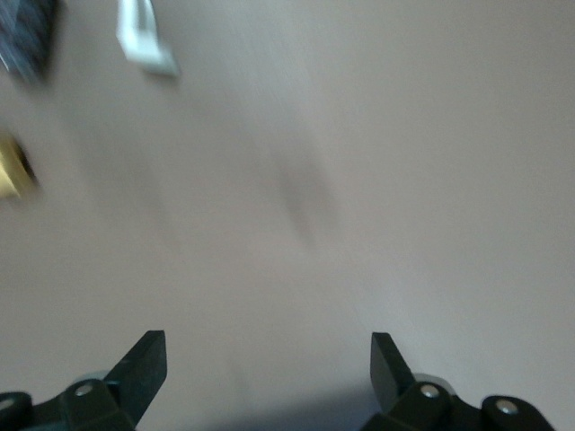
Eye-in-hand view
Q: Report the depth value at point <412, 165>. (in mm)
A: approx. 238 mm
Q: From where this photo was taken, how far away is point <70, 118>? (in mm)
A: approx. 239 mm
Q: How far away does point <489, 250> sit from the point where this was shot? (in mm)
A: approx. 241 mm
Q: Please tell me the depth of point <26, 310> as seen from the camera. (in mm)
A: approx. 251 mm
Q: Guess how far point <280, 307> is from the lens. (in mm)
A: approx. 247 mm
Q: Distance of point <258, 252> from the lens? (in mm)
A: approx. 244 mm
